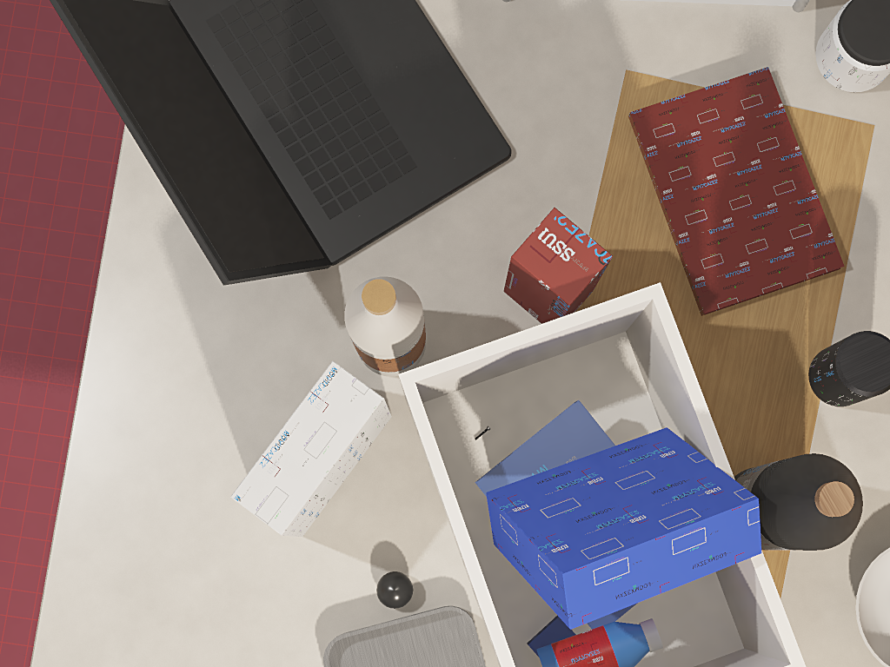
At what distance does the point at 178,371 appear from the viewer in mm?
1626

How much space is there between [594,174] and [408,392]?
0.396m

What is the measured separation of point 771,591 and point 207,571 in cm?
59.2

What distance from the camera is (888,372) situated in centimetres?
150.1

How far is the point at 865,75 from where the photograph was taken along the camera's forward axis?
1.603 meters

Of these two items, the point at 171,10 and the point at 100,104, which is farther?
the point at 100,104

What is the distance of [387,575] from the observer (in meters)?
1.568

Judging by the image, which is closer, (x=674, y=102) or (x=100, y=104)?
(x=674, y=102)

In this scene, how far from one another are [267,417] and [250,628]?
223mm

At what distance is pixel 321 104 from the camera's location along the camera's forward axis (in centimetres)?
165.4

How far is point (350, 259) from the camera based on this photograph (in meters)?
1.643

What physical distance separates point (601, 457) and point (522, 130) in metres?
0.416

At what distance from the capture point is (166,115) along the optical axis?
1.518m

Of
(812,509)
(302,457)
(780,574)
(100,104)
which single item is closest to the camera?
(812,509)

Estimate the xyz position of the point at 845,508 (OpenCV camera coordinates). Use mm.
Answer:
(343, 150, 1295)

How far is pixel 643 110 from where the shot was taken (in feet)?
5.406

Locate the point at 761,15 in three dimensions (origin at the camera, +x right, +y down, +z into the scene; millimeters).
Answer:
(353, -355, 1681)

